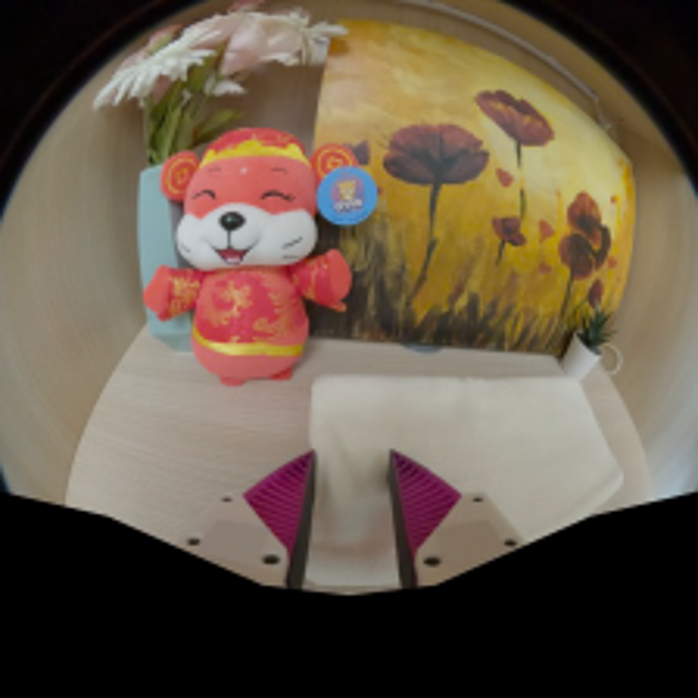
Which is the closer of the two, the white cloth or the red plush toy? the red plush toy
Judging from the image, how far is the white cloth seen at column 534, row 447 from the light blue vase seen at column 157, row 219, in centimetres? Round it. approx. 39 centimeters
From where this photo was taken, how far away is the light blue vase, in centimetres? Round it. approx. 16 centimeters
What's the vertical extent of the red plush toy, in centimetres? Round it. approx. 20 centimeters
